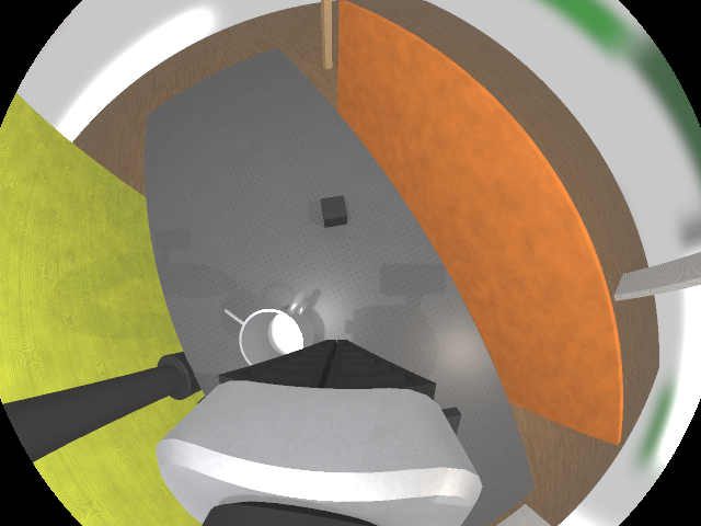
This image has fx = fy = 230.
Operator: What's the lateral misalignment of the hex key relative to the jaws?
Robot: Left 190 millimeters.
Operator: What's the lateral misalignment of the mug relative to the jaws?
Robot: Left 114 millimeters.
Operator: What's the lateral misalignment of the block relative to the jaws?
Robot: Left 20 millimeters.
